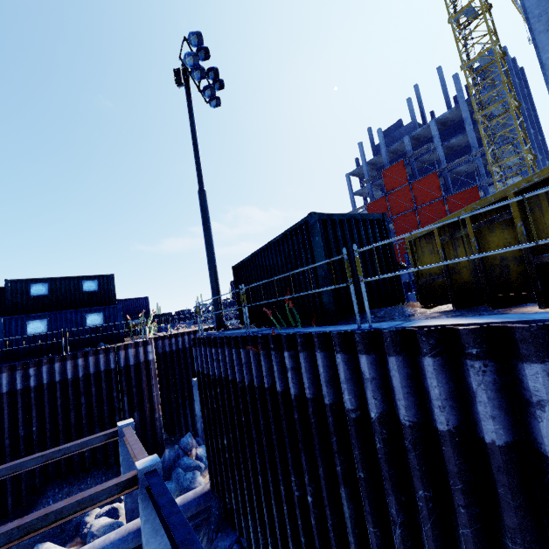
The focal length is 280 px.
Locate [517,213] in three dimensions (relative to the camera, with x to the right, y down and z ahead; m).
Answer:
(3.26, -0.81, 3.76)

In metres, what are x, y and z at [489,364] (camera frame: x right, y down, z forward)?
(2.33, 0.98, 3.05)

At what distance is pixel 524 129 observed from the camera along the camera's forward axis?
80.7 feet

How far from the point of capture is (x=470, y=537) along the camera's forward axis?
3.23m

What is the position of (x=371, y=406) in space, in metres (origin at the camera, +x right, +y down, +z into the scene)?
(1.47, 2.00, 4.23)

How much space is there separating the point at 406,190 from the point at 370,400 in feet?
147

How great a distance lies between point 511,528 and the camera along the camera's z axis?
291 cm

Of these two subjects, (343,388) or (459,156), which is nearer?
(343,388)

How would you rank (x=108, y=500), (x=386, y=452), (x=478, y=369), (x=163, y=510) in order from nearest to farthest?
(x=478, y=369) → (x=386, y=452) → (x=163, y=510) → (x=108, y=500)

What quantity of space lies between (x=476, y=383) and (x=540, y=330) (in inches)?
33.1

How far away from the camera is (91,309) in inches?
709

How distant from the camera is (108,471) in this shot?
14.9 meters

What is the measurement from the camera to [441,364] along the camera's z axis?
3.44 meters

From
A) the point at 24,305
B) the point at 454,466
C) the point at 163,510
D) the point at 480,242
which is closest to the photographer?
the point at 454,466

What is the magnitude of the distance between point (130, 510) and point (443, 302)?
1427 cm

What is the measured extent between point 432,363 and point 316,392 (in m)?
2.51

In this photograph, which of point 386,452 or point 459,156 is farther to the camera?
point 459,156

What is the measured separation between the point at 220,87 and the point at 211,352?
1208 cm

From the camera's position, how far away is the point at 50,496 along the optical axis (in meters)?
13.2

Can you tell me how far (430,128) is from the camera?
139 ft

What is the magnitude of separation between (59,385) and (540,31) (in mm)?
30083

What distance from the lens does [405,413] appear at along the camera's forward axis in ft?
12.5

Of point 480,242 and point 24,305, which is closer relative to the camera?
point 480,242
